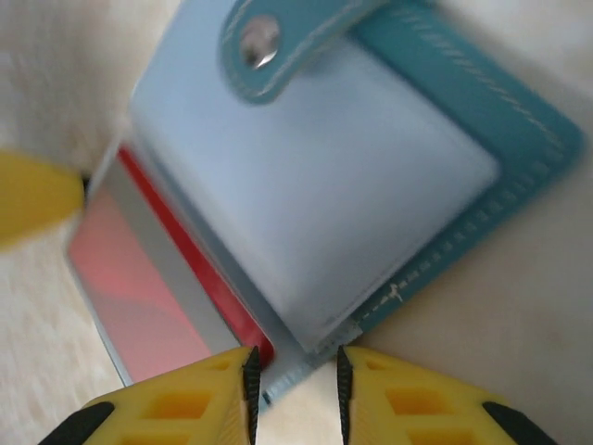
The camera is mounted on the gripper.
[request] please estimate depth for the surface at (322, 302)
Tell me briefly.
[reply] The surface at (322, 302) sits about 3.4in away.
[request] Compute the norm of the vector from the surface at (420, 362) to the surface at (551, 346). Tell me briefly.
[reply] Close to 1.1in.
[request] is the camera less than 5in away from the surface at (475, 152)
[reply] Yes.
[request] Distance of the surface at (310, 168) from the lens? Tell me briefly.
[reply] Roughly 3.4in from the viewpoint.
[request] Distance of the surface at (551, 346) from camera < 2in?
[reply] No.
